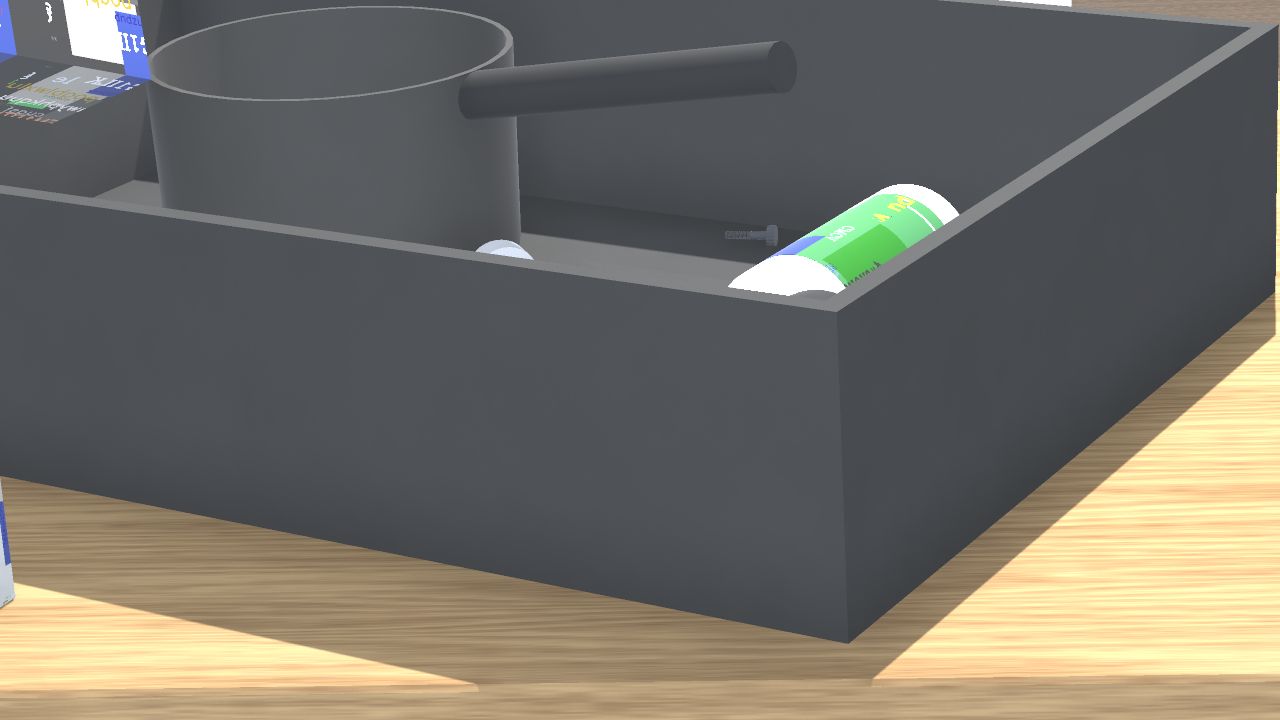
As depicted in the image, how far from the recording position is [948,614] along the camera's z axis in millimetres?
1154

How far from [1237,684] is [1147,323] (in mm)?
264

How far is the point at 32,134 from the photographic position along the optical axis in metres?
1.630

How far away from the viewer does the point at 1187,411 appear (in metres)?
1.324

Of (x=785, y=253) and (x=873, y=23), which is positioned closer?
(x=785, y=253)

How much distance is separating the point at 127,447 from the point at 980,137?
43.1 centimetres

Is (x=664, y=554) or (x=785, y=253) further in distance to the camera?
(x=785, y=253)

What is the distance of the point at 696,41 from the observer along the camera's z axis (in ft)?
5.112

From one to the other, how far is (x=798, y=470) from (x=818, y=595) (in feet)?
0.149

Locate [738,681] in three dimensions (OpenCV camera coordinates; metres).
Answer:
(0.033, 0.108, 1.113)

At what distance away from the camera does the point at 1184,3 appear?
574.6 cm

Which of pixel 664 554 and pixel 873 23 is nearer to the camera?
pixel 664 554

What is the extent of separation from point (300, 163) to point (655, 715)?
429 millimetres

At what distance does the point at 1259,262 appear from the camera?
1.431m

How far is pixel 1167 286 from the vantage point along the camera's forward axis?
1.343 meters

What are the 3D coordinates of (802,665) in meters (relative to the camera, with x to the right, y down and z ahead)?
(0.055, 0.103, 1.121)

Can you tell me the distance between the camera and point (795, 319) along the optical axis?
110.4cm

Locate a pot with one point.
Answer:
(395, 139)
